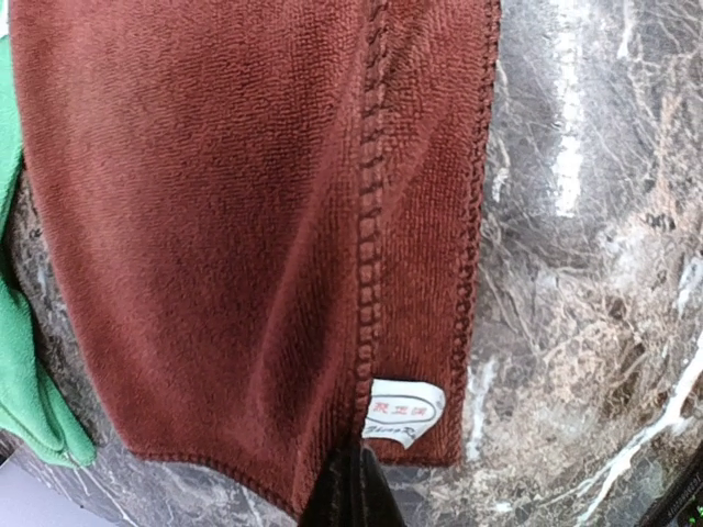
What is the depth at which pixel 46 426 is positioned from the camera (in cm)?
15.3

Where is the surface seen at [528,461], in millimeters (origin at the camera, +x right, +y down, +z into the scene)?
(70, 74, 116)

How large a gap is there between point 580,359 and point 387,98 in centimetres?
9.2

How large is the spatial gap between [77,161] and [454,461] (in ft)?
0.522

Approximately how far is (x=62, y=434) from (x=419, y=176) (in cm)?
24.1

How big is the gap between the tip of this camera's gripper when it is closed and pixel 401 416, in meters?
0.022

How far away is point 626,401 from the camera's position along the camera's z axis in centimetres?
9.8

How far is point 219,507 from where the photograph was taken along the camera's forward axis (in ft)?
0.575

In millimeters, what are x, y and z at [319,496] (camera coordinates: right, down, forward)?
(-5, 47, 67)

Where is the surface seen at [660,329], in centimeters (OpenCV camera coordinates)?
(9.8, 2.0, 8.6)

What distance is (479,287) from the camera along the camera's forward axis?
0.095m

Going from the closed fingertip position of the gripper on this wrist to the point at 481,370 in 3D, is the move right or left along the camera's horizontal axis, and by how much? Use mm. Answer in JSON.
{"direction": "right", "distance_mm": 39}

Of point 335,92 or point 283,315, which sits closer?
point 335,92

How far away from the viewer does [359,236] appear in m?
0.084

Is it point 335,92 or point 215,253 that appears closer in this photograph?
point 335,92

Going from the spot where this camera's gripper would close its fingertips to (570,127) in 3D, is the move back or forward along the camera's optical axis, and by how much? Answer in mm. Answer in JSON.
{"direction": "back", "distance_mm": 18}

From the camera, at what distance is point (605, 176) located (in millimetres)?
76

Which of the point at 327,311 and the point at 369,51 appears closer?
the point at 369,51

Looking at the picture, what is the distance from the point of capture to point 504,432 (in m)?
0.112

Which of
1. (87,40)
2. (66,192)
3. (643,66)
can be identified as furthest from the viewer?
(66,192)

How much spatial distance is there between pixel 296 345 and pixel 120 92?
0.089 metres

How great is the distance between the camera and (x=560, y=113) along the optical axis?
0.074 metres

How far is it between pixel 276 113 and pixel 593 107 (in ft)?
0.253

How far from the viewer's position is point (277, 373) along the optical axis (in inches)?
4.15

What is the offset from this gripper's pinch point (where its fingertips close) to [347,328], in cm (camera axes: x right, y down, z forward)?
(-0.1, -3.8, 0.1)

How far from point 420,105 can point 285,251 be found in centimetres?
5.0

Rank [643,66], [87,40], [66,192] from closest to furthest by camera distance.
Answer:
[643,66] → [87,40] → [66,192]
